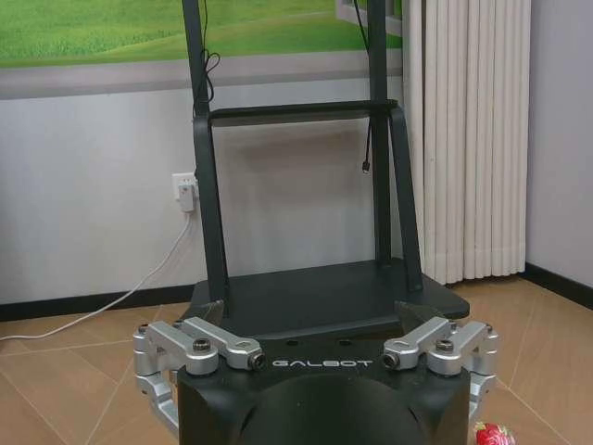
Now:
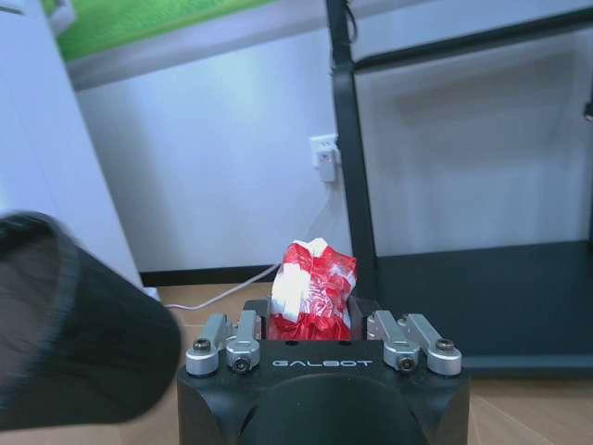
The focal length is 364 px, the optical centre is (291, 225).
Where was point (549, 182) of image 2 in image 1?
[350, 217]
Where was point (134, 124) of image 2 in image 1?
out of view
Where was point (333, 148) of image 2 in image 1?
[192, 184]
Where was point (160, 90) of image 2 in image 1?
[22, 118]
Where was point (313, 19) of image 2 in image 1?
[177, 81]
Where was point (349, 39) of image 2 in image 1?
[208, 98]
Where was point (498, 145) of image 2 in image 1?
[316, 189]
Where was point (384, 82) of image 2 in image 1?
[234, 135]
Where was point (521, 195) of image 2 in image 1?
[333, 226]
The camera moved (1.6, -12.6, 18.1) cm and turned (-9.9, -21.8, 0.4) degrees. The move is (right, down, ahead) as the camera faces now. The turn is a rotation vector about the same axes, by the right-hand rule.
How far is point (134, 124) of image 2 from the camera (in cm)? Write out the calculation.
In image 1: out of view, so can't triangulate
Depth ≈ 109.7 cm
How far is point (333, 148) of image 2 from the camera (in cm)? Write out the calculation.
In image 1: (192, 184)
Lens distortion: small
With the camera's turn undone = (192, 184) rotated by (9.9, 21.8, -0.4) degrees = (332, 120)
Disparity in y = 120 − 148 = -28 px
Pixels from centre = 120 − 225 = -105 px
Depth = (focal length × move down − pixels from centre × move ahead) ÷ disparity = (364 × (-12.6) − (-105) × 18.1) ÷ (-28) = (-4586.4 − (-1900.5)) ÷ (-28) = -2685.9 ÷ (-28) = 95.9 cm
